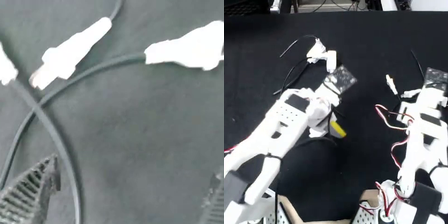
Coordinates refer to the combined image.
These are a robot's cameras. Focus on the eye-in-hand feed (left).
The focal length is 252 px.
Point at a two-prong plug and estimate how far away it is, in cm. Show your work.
Pixel: (193, 48)
Edge pixels: (192, 30), (206, 70)
Size in the image = sqrt((206 - 192)**2 + (70 - 30)**2) = 42 px
Actual size ~ 2.6 cm
Depth = focal length * actual size / size in the image = 252 * 2.6 / 42 = 15.6 cm
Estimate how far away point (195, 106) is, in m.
0.160
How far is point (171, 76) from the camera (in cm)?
16.1
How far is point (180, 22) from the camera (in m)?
0.163
